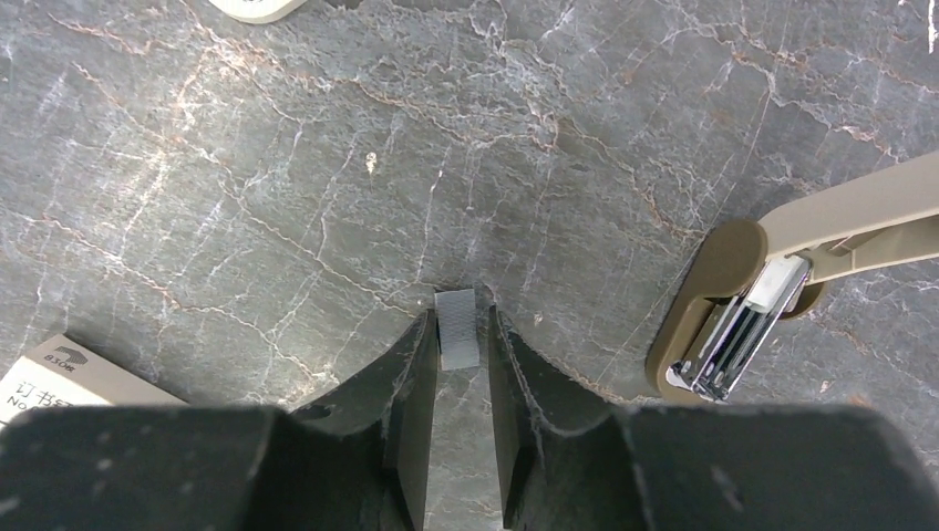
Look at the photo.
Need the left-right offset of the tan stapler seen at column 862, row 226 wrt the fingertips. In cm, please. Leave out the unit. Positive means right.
9.6

